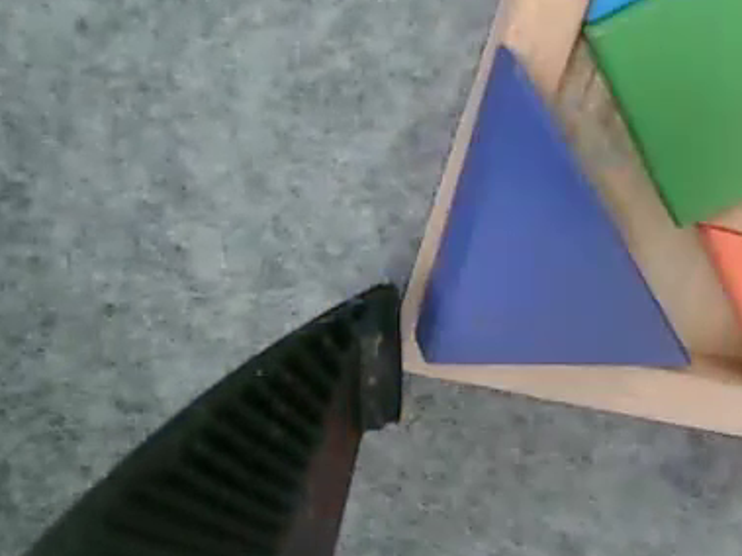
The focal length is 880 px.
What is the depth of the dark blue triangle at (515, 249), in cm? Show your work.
Actual span: about 3.3 cm
Edge pixels: (420, 302), (602, 202)
Apparent span = sqrt((602 - 420)^2 + (302 - 202)^2) = 208 px
Depth = focal length * actual span / apparent span = 880 * 3.3 / 208 = 14.0 cm
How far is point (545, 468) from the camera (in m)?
0.168
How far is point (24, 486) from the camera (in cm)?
15.6
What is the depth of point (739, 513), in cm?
17.8
